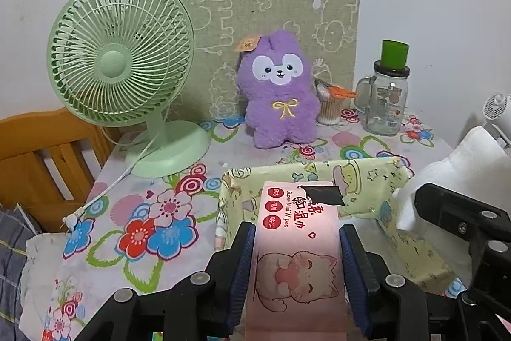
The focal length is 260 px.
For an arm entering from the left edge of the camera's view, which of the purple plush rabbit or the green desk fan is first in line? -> The green desk fan.
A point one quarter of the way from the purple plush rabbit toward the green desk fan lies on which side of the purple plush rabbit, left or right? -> Left.
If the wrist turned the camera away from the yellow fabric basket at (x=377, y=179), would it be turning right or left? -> Left.
